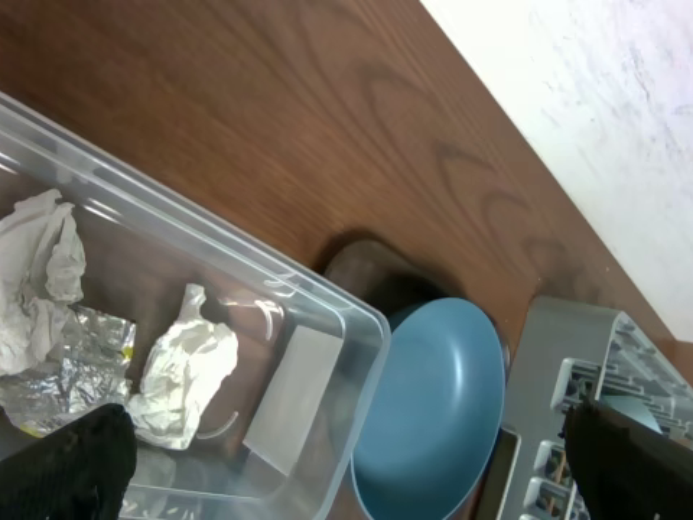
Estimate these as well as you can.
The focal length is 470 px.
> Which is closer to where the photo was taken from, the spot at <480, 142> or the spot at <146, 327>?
The spot at <146, 327>
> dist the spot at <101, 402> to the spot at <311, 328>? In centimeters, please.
14 cm
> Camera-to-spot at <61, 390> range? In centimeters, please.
22 cm
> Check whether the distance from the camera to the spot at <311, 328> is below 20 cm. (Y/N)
N
